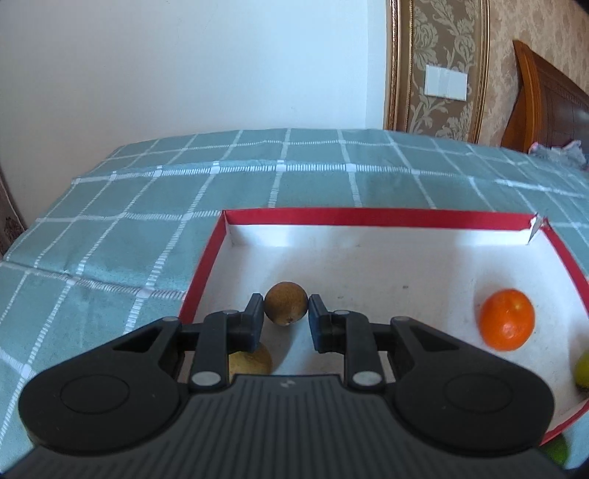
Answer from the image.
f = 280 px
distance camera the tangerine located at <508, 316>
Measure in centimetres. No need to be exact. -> Roughly 13 cm.
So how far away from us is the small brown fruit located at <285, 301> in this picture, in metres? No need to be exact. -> 0.15 m from the camera.
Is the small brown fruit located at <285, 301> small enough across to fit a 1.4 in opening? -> yes
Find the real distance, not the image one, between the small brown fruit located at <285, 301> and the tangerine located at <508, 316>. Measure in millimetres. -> About 143 mm, straight-line.
